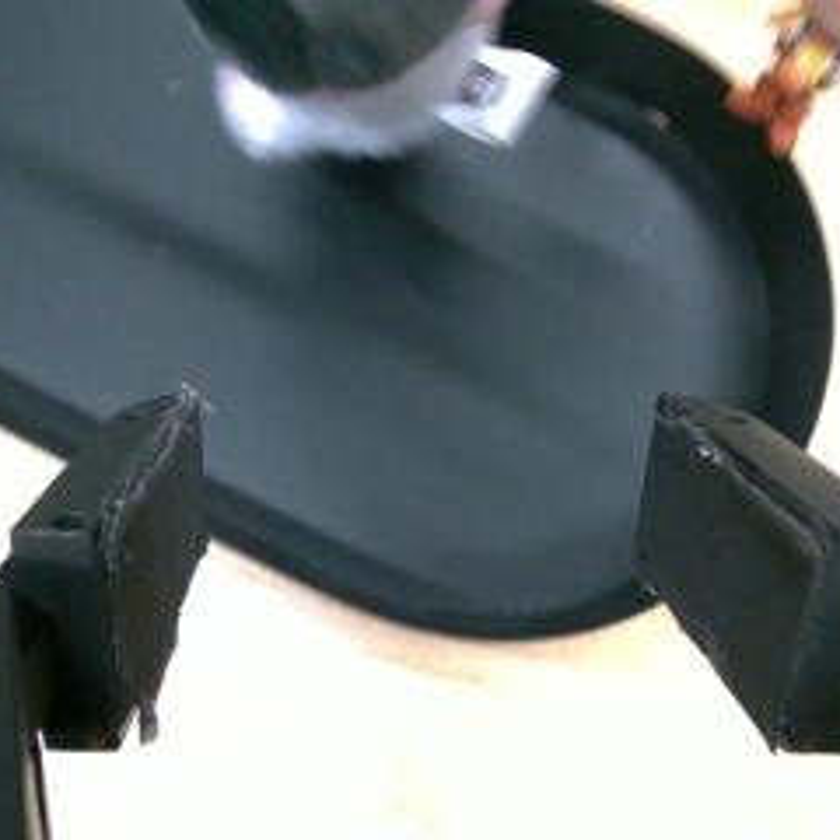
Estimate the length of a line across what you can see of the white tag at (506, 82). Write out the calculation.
True span ≈ 2.6 cm
Edge pixels: (471, 134), (526, 53)
Span in pixels = sqrt((526 - 471)^2 + (134 - 53)^2) = 98 px
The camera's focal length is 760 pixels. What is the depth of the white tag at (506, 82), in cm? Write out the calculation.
Distance = focal length * true span / span in pixels = 760 * 2.6 / 98 = 20.2 cm
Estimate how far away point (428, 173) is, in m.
0.208
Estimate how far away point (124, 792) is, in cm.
19.6
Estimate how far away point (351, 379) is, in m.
0.203
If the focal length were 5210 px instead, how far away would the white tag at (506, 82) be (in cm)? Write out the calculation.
Distance = focal length * true span / span in pixels = 5210 * 2.6 / 98 = 138.2 cm
